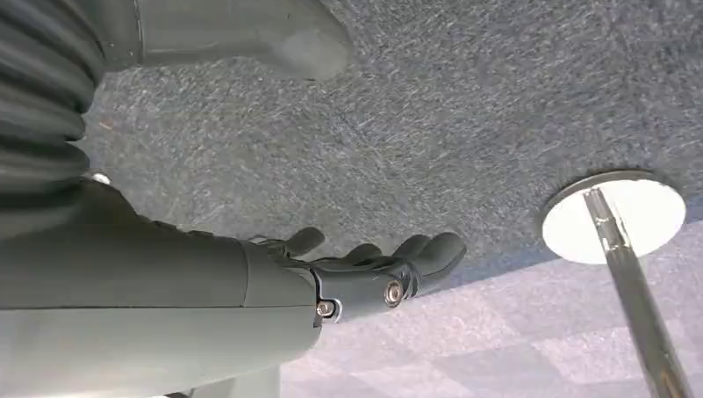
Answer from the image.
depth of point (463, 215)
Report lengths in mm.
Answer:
about 979mm
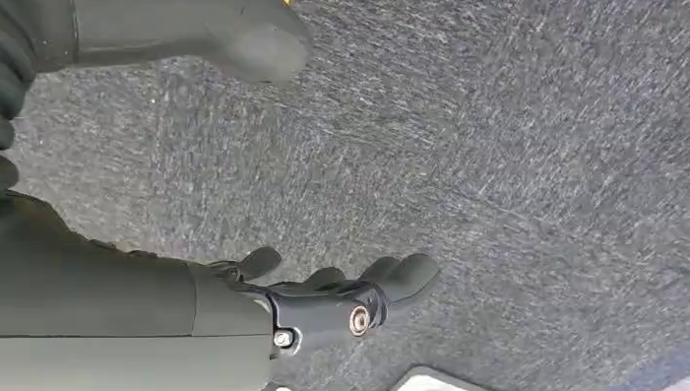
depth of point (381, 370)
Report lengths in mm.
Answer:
about 1073mm
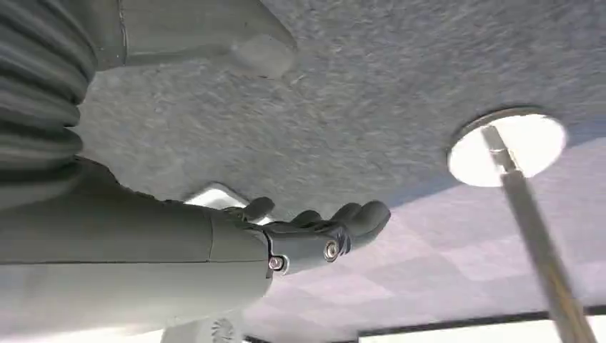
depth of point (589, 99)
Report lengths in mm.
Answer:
about 789mm
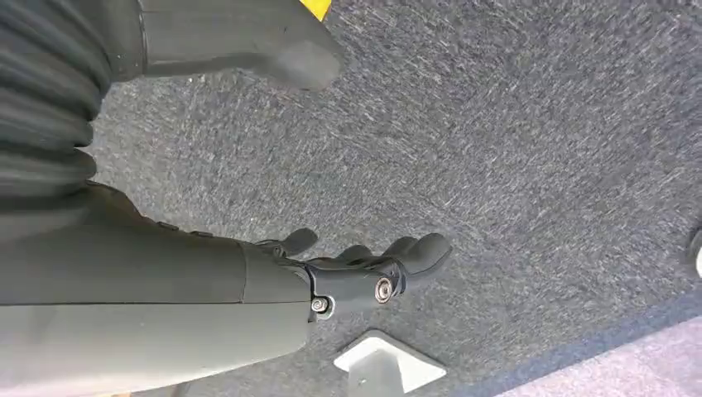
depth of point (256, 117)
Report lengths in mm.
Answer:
about 754mm
